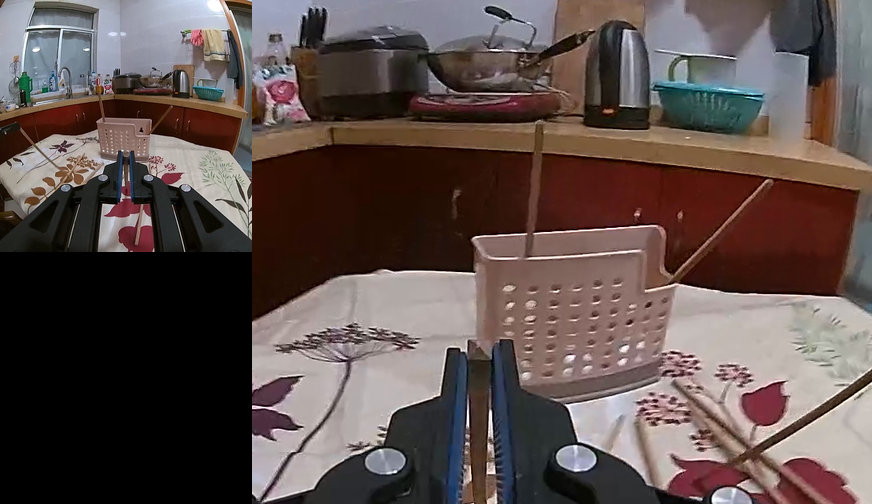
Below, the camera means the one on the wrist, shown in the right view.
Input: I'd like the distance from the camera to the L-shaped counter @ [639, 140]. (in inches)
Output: 33.5 in.
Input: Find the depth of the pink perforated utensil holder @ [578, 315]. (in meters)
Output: 0.427 m.
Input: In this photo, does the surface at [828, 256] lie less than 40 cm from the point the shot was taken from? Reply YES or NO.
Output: NO.
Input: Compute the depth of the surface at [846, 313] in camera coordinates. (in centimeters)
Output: 66.1 cm.
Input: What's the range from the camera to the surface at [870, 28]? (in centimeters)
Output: 132.3 cm.
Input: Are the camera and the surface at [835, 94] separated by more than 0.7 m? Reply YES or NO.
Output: YES.
